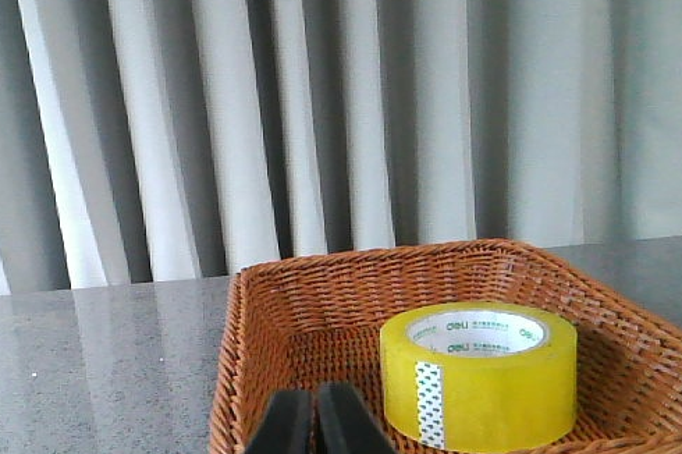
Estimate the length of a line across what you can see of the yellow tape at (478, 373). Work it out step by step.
Physical size ~ 10.2 cm
Opposite edges: (383, 377), (575, 377)
Size in pixels = 575 - 383 = 192 px
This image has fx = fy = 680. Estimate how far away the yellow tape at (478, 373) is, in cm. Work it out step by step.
Depth = focal length * physical size / size in pixels = 680 * 10.2 / 192 = 36.1 cm
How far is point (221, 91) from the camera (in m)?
0.745
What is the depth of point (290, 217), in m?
0.796
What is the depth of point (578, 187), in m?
0.769
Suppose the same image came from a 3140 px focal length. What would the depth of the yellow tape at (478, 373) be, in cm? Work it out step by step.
Depth = focal length * physical size / size in pixels = 3140 * 10.2 / 192 = 166.8 cm
